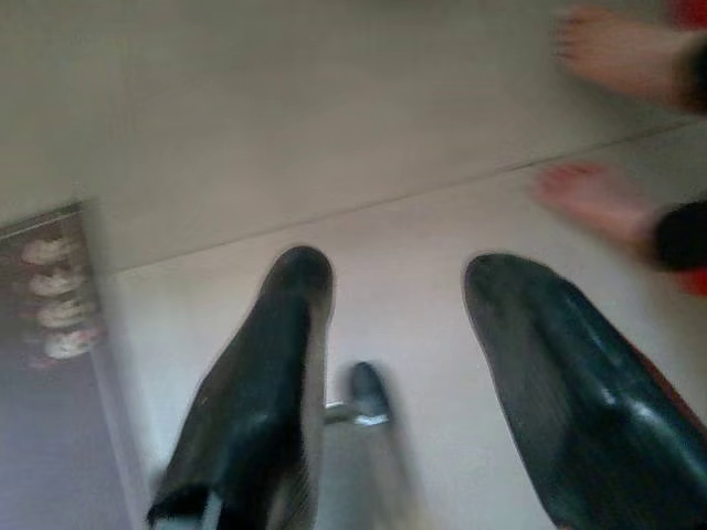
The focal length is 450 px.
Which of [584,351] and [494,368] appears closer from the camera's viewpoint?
[584,351]

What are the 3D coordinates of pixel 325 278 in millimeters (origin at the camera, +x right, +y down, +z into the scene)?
(-6, 4, 87)

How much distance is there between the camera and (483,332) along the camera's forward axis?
9.0cm

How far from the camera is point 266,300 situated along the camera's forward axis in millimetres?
73

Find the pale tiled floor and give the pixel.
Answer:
(276, 133)

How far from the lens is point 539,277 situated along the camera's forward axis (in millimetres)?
77

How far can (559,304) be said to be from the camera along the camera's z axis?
0.227ft

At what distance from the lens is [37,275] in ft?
2.27

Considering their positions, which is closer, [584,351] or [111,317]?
[584,351]

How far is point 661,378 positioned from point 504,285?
0.03 meters

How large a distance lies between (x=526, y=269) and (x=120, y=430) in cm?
72.7

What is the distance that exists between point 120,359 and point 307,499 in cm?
69.6

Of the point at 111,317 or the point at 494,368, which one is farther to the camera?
the point at 111,317

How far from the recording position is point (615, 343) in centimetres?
6.2

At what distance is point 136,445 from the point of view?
659 millimetres

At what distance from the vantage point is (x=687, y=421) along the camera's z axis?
5.7 cm

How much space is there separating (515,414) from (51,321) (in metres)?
0.78

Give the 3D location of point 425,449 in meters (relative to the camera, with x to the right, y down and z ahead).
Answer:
(0.101, 0.267, 0.628)
